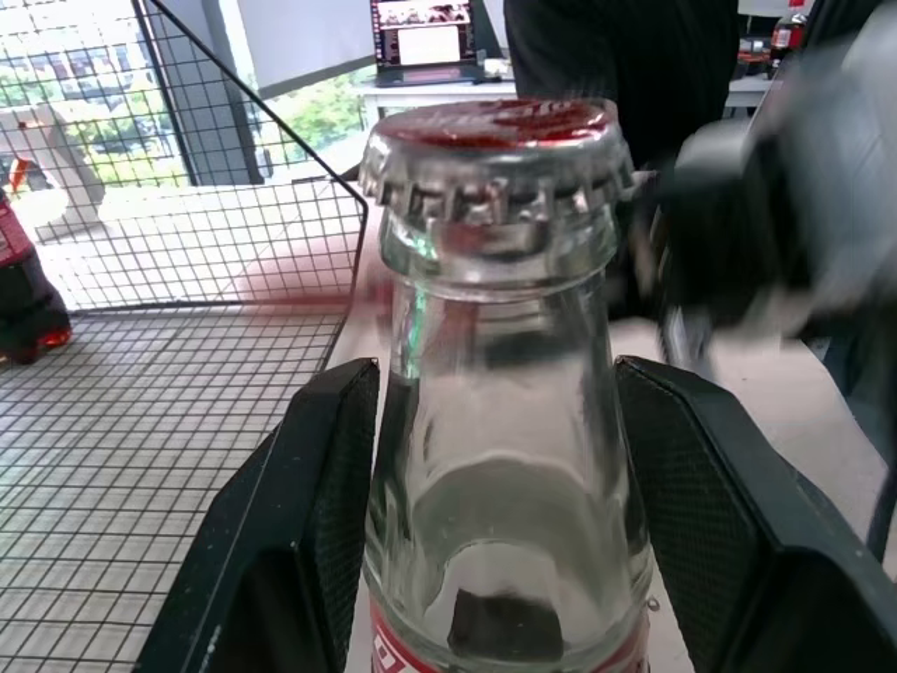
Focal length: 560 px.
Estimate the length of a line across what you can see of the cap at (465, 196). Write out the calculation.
Physical size ≈ 3.5 cm
Edge pixels: (375, 200), (623, 190)
Apparent size = √((623 - 375)² + (200 - 190)²) = 248 px
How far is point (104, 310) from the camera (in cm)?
40.6
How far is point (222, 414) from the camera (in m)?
0.297
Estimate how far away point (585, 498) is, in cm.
8.8
